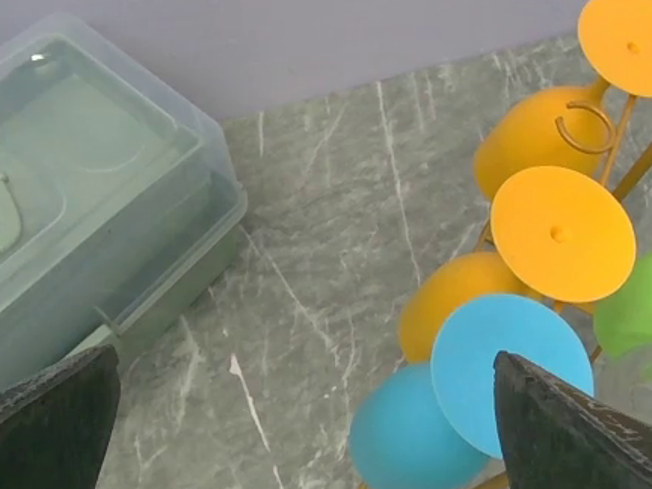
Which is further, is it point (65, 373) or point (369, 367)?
point (369, 367)

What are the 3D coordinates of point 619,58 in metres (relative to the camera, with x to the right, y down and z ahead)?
(0.171, -0.108, 0.382)

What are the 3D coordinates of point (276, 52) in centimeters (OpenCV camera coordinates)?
(-5.2, -20.5, 71.2)

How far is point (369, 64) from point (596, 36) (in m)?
0.420

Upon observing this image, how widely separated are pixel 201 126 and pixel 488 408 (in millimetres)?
327

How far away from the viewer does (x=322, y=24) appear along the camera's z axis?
2.311 ft

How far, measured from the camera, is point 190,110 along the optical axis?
509 millimetres

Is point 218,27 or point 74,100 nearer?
point 74,100

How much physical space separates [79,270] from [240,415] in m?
0.221

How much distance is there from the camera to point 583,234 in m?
0.324

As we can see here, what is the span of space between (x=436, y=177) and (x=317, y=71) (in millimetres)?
183

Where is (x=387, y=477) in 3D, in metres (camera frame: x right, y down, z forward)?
(0.036, 0.139, 0.378)

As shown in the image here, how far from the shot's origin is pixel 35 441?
0.349 feet

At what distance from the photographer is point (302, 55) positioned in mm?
730

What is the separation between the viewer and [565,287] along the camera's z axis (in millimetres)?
307

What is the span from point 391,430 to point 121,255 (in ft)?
0.823

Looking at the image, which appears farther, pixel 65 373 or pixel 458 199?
pixel 458 199

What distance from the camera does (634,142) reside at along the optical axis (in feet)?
2.608

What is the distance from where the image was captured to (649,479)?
0.249 ft

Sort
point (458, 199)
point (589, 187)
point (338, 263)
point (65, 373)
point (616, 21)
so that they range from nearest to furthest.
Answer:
point (65, 373), point (589, 187), point (616, 21), point (338, 263), point (458, 199)

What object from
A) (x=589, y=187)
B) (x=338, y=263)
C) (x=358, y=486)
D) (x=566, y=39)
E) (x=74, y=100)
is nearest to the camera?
(x=589, y=187)

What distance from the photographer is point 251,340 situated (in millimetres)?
636

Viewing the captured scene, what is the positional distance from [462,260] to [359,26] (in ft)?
1.321
